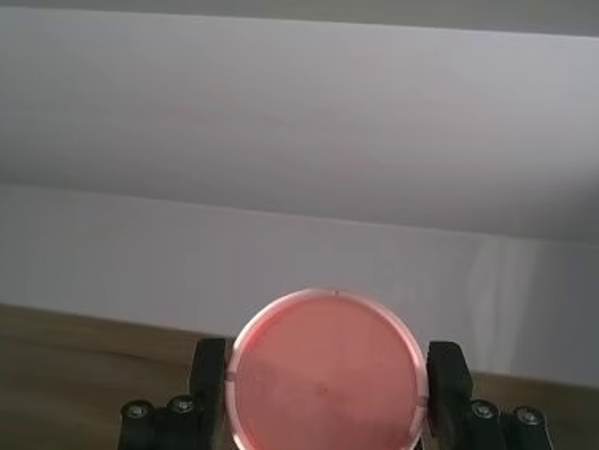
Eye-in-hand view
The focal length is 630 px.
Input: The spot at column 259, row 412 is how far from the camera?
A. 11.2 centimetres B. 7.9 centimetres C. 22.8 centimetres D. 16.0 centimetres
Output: D
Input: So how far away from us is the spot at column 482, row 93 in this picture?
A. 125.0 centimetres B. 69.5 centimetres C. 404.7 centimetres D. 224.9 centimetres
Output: B
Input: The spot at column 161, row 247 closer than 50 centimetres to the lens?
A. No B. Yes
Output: A
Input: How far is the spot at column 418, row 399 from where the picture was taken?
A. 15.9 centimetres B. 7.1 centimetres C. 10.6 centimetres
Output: A
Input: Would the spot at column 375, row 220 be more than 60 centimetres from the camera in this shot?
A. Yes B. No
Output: A
